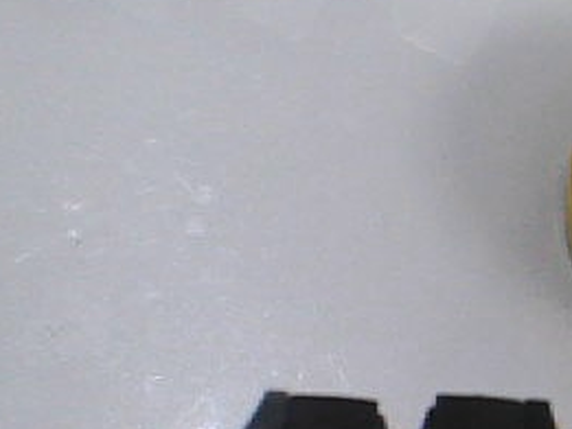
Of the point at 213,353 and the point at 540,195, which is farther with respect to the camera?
the point at 540,195

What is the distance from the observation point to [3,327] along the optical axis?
1.350ft

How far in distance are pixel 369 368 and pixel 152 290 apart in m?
0.091

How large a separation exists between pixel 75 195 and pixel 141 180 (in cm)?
2.7

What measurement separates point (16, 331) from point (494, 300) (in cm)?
18.1

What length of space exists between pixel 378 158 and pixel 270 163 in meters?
0.048

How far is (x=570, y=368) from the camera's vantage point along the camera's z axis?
39.7cm

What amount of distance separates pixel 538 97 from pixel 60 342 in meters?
0.250

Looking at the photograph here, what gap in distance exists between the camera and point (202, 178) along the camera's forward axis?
1.535ft

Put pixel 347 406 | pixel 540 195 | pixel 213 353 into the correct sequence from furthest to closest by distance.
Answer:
pixel 540 195 > pixel 213 353 > pixel 347 406

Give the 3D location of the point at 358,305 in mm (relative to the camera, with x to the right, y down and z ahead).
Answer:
(28, 36, 419)

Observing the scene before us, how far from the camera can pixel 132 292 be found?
1.388ft

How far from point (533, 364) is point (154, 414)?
141mm

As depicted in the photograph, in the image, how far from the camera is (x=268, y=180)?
0.467m

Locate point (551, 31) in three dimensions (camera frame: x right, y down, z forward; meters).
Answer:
(0.137, -0.095, 0.545)

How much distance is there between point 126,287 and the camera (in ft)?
1.394

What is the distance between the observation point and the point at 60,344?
406 mm

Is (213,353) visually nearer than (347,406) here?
No

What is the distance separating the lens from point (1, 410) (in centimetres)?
38.7

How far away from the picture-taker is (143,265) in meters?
0.433

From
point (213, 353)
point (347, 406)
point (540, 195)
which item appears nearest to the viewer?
point (347, 406)

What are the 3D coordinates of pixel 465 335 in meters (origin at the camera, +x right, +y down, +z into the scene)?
(0.069, 0.047, 0.408)
